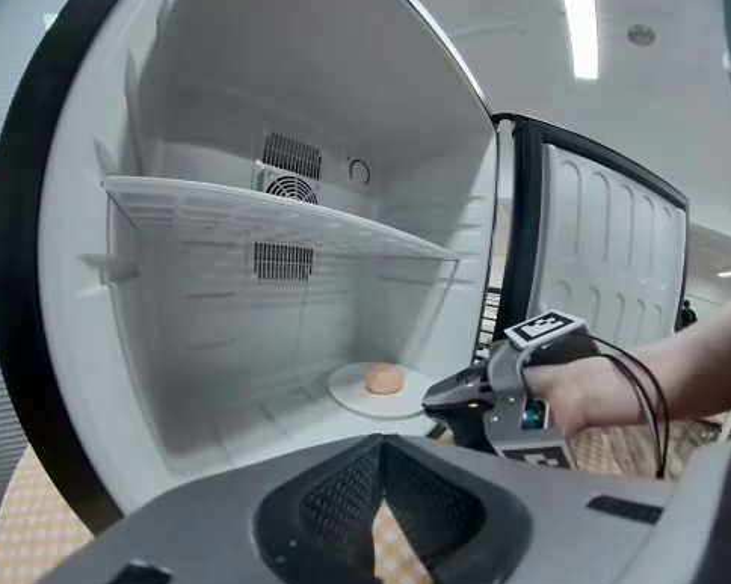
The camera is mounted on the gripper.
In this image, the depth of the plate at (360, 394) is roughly 29 centimetres.
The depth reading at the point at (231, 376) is 26 centimetres.
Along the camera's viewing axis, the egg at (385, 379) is 30 centimetres out.
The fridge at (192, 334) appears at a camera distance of 23 centimetres.
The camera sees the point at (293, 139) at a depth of 29 centimetres.
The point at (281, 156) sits 28 centimetres from the camera.
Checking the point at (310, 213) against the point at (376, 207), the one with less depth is the point at (310, 213).
